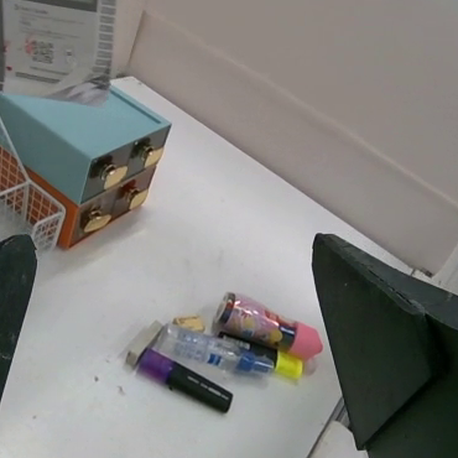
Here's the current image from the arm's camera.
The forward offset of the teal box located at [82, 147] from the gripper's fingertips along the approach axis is 29.5 centimetres.
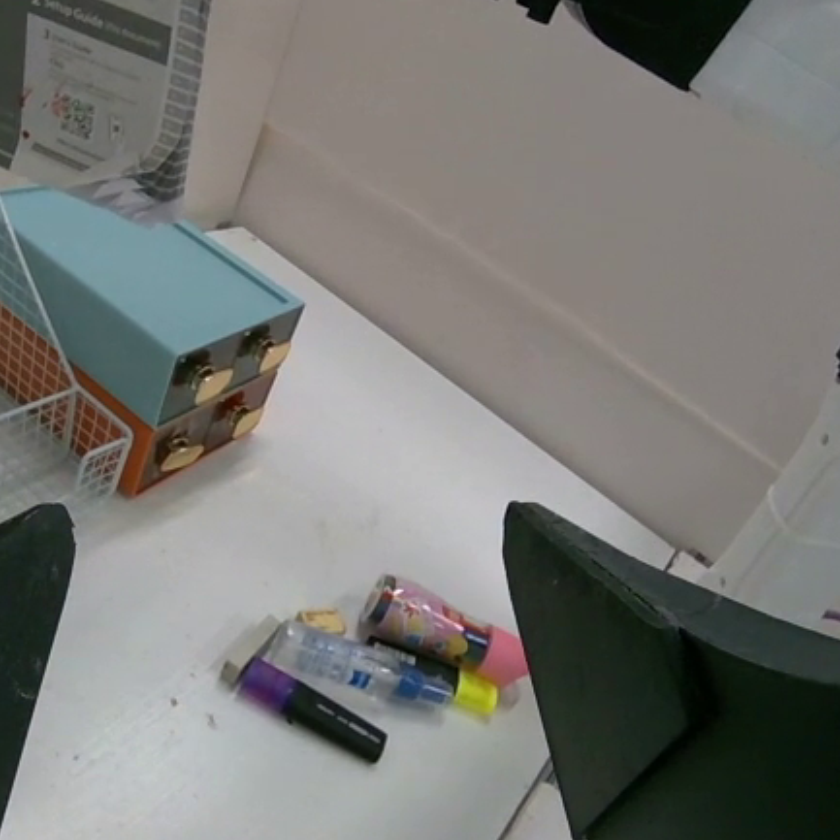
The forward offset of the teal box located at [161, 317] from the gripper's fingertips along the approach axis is 33.2 centimetres.
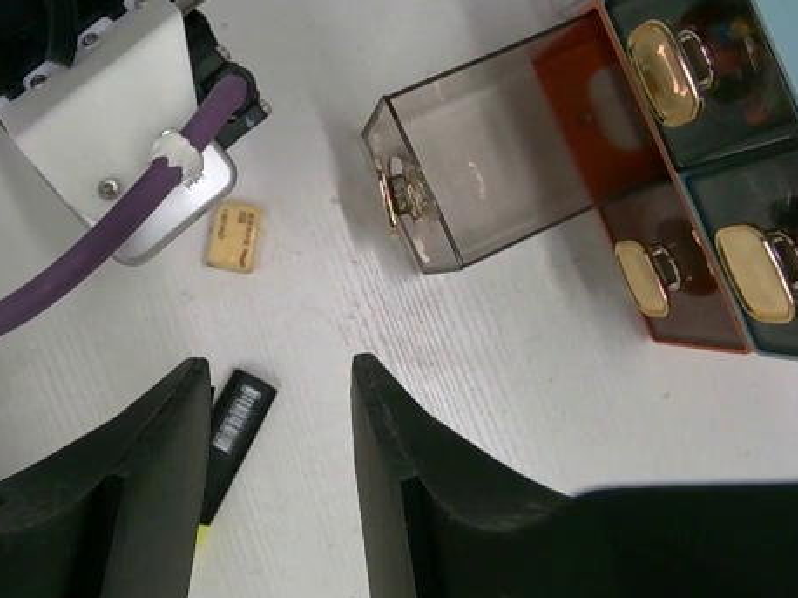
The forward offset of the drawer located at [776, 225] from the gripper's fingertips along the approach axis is 9.1 centimetres.
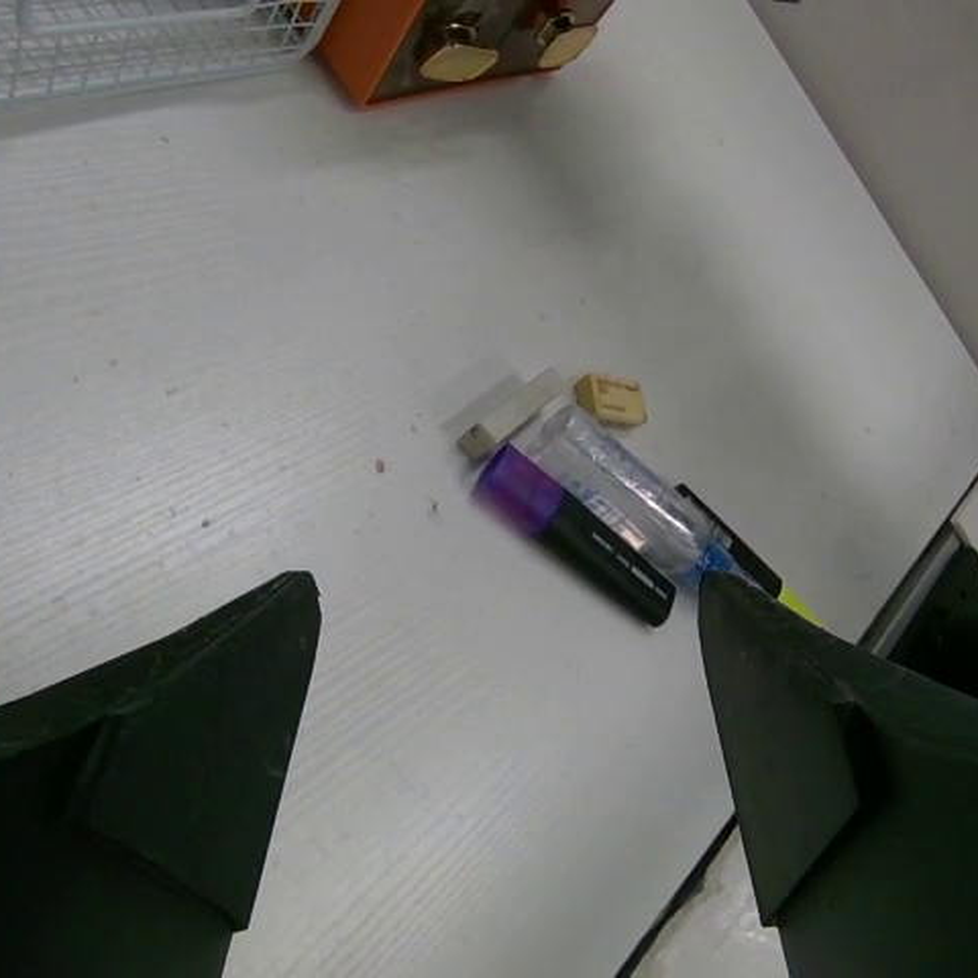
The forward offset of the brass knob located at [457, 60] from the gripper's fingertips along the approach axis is 30.5 centimetres.
